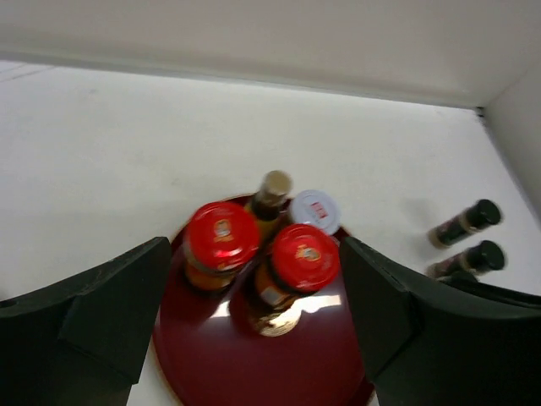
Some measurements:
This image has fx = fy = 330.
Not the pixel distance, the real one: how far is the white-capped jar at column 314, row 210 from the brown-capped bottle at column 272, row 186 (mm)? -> around 89 mm
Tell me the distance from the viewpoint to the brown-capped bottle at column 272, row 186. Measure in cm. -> around 31.3 cm
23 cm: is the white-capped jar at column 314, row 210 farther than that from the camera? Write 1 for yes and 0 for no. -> 1
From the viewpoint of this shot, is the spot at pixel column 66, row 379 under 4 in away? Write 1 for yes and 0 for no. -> 1
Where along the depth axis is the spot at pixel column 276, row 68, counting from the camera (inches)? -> around 23.7 in
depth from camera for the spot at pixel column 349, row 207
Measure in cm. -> around 52.5 cm
